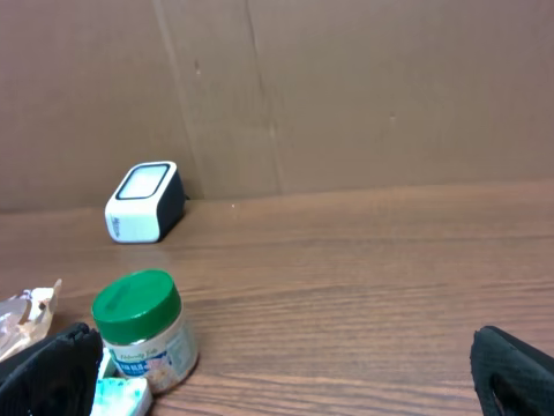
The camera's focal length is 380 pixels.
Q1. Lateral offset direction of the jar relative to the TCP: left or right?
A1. left

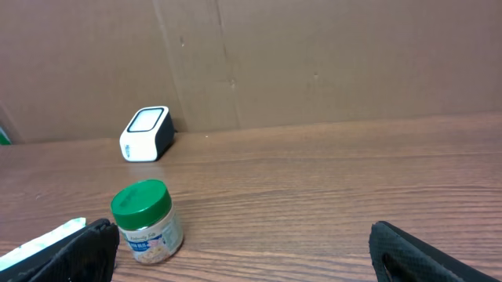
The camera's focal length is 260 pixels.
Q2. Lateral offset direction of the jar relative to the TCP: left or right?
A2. left

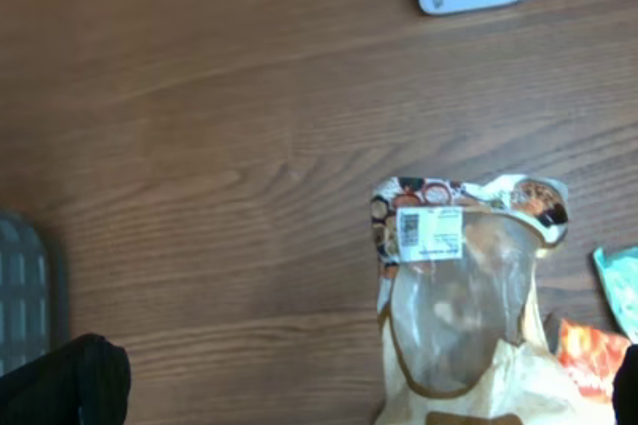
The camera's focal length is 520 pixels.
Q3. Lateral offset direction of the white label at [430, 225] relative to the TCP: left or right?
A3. right

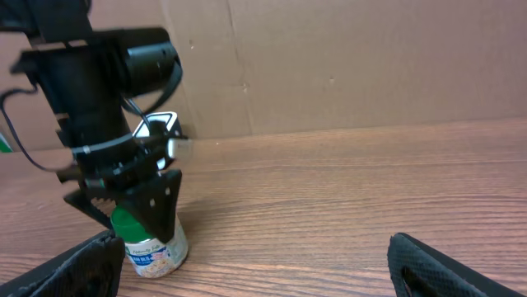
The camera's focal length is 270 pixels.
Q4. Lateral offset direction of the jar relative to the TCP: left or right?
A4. left

